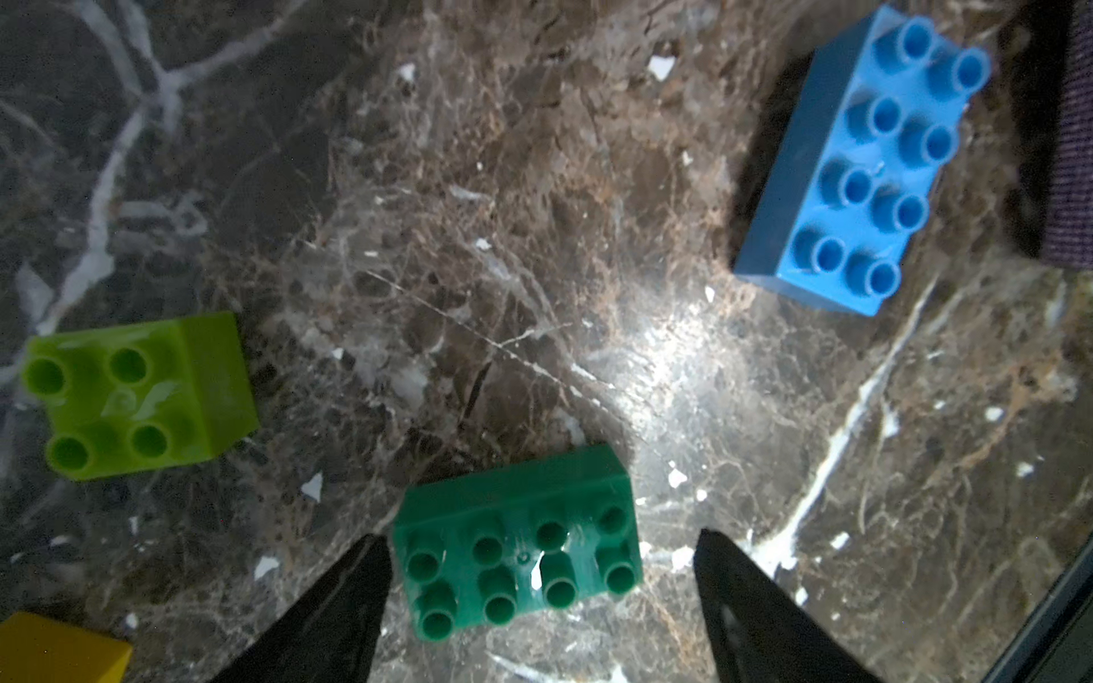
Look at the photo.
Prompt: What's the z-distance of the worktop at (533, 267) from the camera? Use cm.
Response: It's roughly 11.1 centimeters from the lens.

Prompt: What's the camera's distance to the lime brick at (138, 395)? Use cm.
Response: It's about 8.5 centimeters away.

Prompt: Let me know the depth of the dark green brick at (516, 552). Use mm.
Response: The camera is 101 millimeters from the dark green brick at (516, 552).

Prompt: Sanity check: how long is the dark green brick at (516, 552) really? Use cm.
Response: I'd say 6.2 centimeters.

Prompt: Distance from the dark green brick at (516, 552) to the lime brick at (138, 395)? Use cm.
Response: That's roughly 9.4 centimeters.

